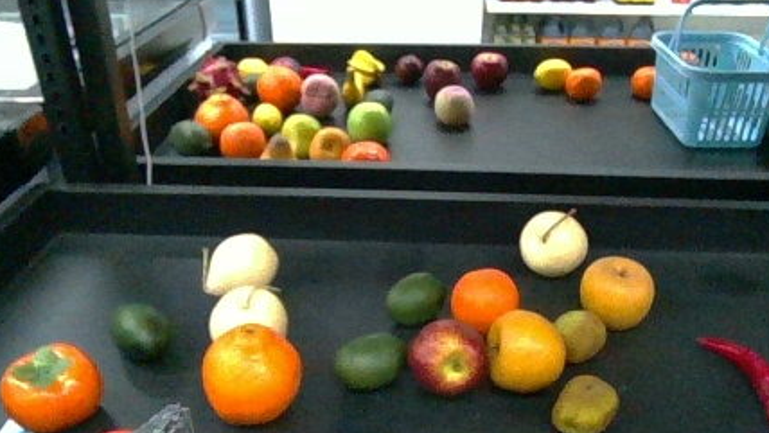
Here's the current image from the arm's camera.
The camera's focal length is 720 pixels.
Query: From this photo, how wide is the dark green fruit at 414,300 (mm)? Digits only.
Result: 69
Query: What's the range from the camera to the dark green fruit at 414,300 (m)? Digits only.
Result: 0.840
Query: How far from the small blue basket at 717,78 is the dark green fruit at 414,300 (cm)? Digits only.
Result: 83.1
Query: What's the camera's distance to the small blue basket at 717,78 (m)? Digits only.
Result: 1.316
